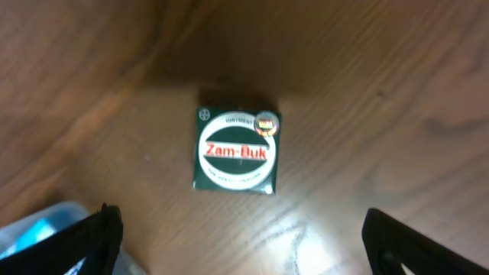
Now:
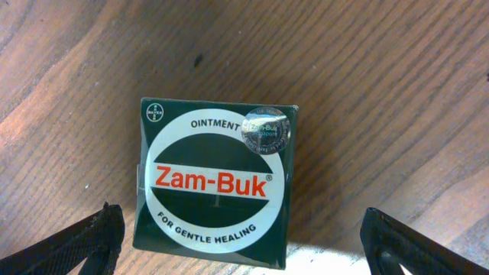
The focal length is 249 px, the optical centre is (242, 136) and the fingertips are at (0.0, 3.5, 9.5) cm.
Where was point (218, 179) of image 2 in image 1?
[241, 150]
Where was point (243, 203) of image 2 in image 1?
[254, 161]
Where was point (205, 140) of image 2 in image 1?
[234, 129]
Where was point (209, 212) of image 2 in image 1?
[236, 167]
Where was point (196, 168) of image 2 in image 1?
[229, 144]
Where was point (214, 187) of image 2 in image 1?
[239, 154]
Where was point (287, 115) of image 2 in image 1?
[277, 116]
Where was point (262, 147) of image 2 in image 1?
[264, 132]
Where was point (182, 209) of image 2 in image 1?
[221, 166]
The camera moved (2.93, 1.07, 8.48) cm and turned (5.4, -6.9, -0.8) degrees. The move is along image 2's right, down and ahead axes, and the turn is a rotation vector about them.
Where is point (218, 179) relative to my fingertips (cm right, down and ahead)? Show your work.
Match in image 1: (241, 150)
Lens distortion: small
Without the rotation = (241, 150) rotated by (-5.4, 6.9, 0.8) degrees = (271, 174)
Parallax in x = 271 - 218 = 53 px
Pixels from centre = 271 - 242 = 29 px
Depth = (focal length * move right - pixels from centre * move ahead) / parallax = (249 * 2.93 - 29 * 8.48) / 53 = (729.57 - 245.92) / 53 = 483.65 / 53 = 9.1 cm
Right of the camera = (x - centre x) * depth / focal length = (218 - 242) * 9.1 / 249 = -0.9 cm
Down from the camera = (y - centre y) * depth / focal length = (179 - 136) * 9.1 / 249 = 1.6 cm
From the fingertips = (right, down, depth) - fingertips = (-0.9, 1.6, 9.1) - (0.0, 3.5, 9.5) = (-0.9, -1.9, -0.4) cm
Between the fingers? no
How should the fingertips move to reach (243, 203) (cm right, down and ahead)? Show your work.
Match in image 1: (254, 161)
Lens distortion: small
Without the rotation = (254, 161) rotated by (-5.4, 6.9, 0.8) degrees = (284, 186)
Parallax in x = 284 - 243 = 41 px
Pixels from centre = 284 - 242 = 42 px
Depth = (focal length * move right - pixels from centre * move ahead) / parallax = (249 * 2.93 - 42 * 8.48) / 41 = (729.57 - 356.16) / 41 = 373.41 / 41 = 9.1 cm
Right of the camera = (x - centre x) * depth / focal length = (243 - 242) * 9.1 / 249 = 0.0 cm
Down from the camera = (y - centre y) * depth / focal length = (203 - 136) * 9.1 / 249 = 2.4 cm
From the fingertips = (right, down, depth) - fingertips = (0.0, 2.4, 9.1) - (0.0, 3.5, 9.5) = (0.0, -1.1, -0.4) cm
Between the fingers? maybe
